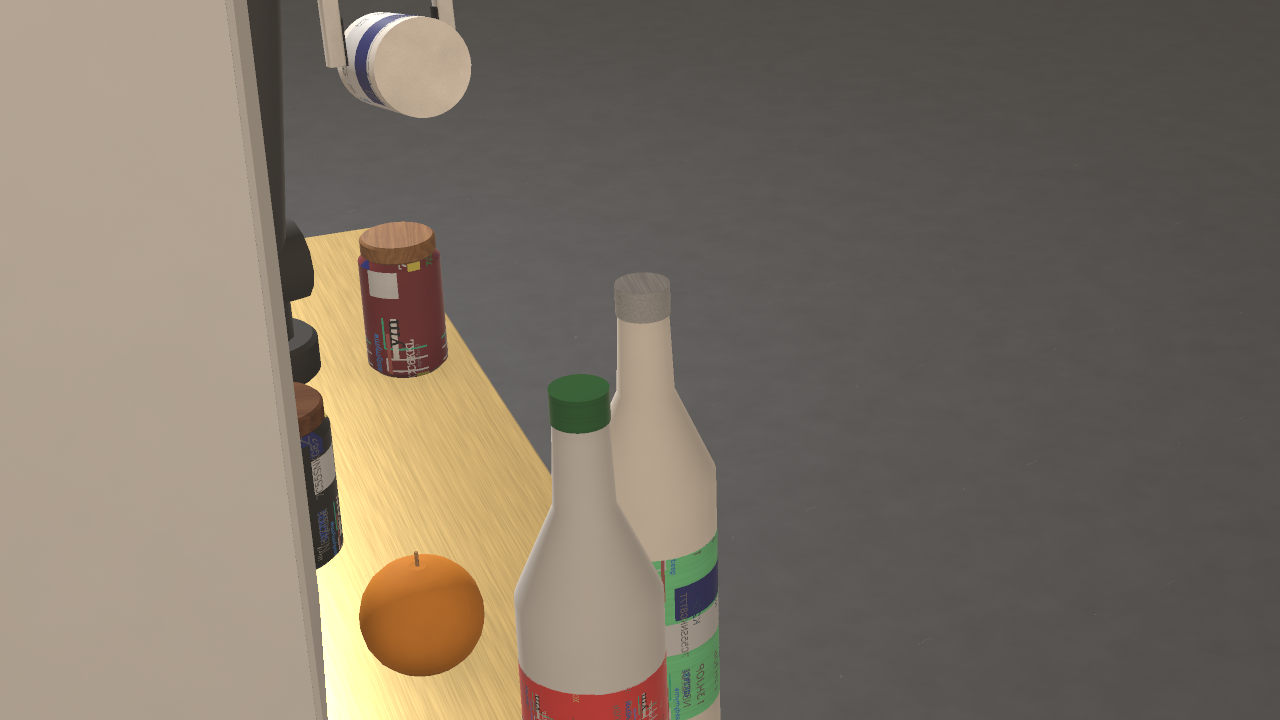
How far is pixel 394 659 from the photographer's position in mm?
1217

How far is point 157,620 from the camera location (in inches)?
41.22

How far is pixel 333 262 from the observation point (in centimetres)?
187.5

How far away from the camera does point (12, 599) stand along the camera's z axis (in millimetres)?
1026

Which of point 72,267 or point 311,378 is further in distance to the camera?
point 311,378

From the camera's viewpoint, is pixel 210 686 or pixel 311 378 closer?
pixel 210 686

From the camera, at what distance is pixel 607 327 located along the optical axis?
3.159 m

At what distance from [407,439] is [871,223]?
82.62 inches

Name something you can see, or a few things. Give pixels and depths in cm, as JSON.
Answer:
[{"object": "bottle", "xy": [588, 582], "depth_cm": 95.1}]

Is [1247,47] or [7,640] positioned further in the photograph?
[1247,47]

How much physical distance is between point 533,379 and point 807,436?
0.456 metres

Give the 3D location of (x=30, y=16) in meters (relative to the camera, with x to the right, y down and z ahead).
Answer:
(-0.281, -0.159, 0.901)

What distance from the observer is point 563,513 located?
3.124 ft

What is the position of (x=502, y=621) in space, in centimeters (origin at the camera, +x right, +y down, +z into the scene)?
(-9.2, 17.4, 130.2)

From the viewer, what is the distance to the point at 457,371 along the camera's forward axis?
1649mm

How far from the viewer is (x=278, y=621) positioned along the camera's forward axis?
106.1 cm

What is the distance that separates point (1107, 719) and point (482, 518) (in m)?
1.021

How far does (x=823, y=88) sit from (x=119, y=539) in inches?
132.34
